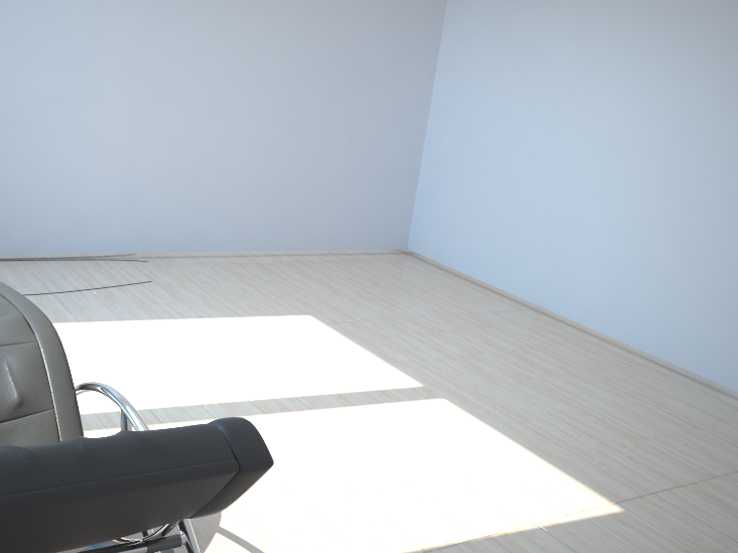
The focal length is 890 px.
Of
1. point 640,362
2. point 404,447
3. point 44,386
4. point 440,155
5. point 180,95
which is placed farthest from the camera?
point 440,155

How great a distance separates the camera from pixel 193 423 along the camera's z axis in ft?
13.2

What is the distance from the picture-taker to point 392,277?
7143mm

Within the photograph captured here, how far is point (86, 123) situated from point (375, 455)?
135 inches

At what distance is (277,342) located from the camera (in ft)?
17.2

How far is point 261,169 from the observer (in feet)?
22.9

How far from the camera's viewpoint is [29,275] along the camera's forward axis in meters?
5.79

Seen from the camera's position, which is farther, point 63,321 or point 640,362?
point 640,362

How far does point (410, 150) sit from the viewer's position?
776cm

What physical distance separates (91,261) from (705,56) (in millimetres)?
4312

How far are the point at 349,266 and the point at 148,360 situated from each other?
9.34 ft

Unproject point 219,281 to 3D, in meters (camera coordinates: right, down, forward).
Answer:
(-1.06, 0.04, 6.31)

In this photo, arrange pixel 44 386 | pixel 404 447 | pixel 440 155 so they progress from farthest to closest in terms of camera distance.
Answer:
pixel 440 155 > pixel 404 447 > pixel 44 386

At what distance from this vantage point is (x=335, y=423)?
4252 mm

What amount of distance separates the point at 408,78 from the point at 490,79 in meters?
0.75

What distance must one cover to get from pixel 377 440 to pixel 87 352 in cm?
164

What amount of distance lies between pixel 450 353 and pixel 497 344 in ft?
1.48

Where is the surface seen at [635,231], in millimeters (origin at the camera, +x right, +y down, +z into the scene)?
(1790, -304, 6058)

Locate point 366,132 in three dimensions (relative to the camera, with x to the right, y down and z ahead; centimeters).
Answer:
(-2, -120, 744)

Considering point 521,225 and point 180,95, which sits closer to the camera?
point 180,95

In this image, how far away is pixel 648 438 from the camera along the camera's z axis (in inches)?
184

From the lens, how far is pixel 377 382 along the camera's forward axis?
15.9ft

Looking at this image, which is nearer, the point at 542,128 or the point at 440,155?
the point at 542,128
